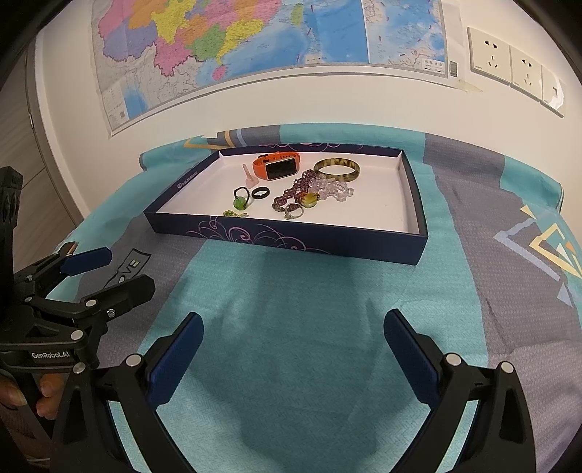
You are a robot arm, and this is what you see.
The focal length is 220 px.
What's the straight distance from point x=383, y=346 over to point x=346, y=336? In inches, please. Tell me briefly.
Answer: That's roughly 1.0 inches.
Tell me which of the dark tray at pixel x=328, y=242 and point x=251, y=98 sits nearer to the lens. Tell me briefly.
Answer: The dark tray at pixel x=328, y=242 is nearer.
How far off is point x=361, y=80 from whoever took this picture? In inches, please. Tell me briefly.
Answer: Looks like 10.6 inches.
